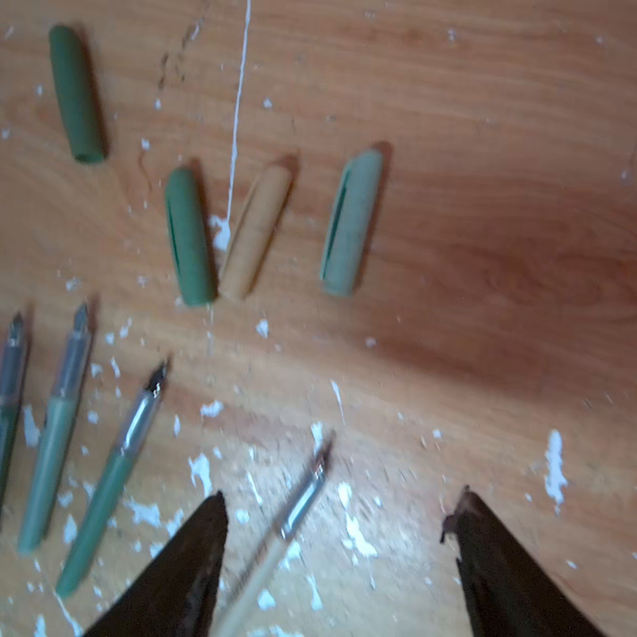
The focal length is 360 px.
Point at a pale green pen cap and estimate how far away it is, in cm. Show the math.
Position in the image: (362, 173)
Opposite edges: (331, 216), (369, 225)
Size in the image = √((369 - 331)² + (225 - 216)²) = 39 px
Physical size ≈ 1.8 cm
Depth = focal length × physical size / size in the image = 360 × 1.8 / 39 = 16.6 cm
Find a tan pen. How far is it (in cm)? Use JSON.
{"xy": [256, 576], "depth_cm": 17.2}
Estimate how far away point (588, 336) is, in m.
0.15
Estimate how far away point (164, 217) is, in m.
0.17
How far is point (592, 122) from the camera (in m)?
0.14
